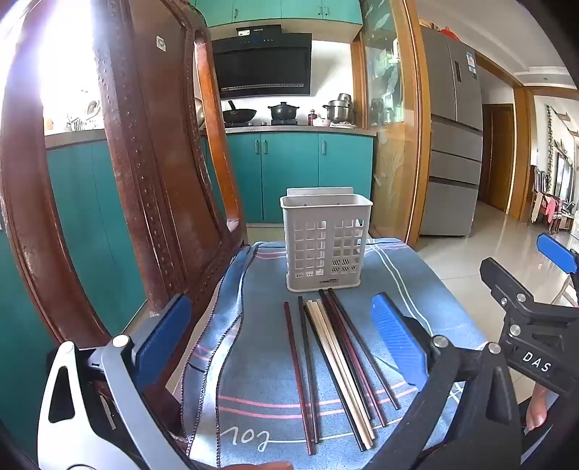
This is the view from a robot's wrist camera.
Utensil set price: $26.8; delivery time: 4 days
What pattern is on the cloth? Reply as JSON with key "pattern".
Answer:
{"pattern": "stripes"}
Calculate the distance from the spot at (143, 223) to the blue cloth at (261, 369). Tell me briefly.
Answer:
The spot at (143, 223) and the blue cloth at (261, 369) sit about 20.6 cm from each other.
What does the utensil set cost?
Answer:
The utensil set costs $26.8.
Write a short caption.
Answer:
Robot grippers reach toward a table in a kitchen with teal cabinets.
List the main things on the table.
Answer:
chopsticks, white slotted holder, blue cloth
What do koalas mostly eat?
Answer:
eucalyptus leaves
